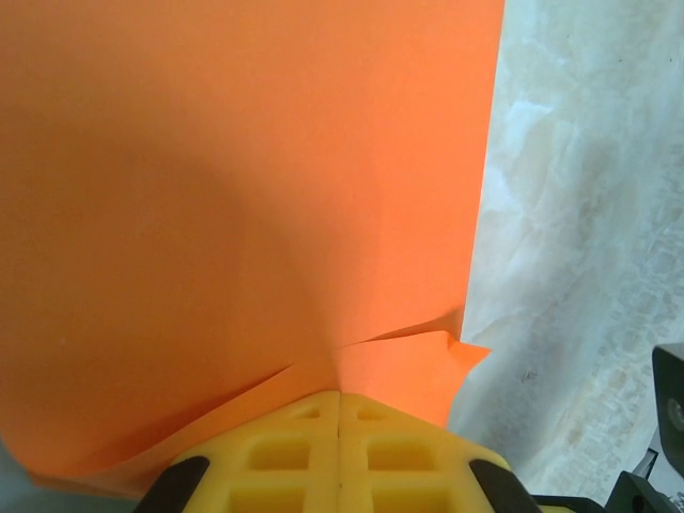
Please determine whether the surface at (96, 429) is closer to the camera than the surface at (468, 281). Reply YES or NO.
YES

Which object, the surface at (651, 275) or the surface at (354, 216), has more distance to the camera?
the surface at (651, 275)

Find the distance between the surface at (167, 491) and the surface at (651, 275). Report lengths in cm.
approximately 28.5 cm

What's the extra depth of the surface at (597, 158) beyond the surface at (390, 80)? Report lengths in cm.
approximately 7.1 cm

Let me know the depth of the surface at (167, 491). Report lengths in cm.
approximately 5.5 cm

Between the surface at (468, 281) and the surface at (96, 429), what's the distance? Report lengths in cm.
approximately 9.1 cm

